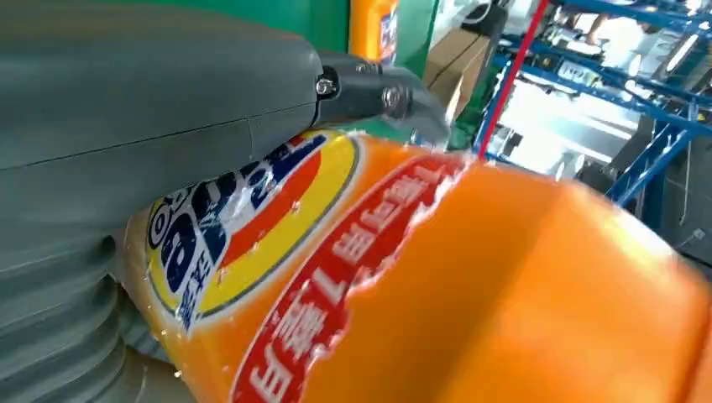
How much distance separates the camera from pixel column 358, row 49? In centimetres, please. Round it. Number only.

54

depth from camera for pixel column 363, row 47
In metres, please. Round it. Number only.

0.54

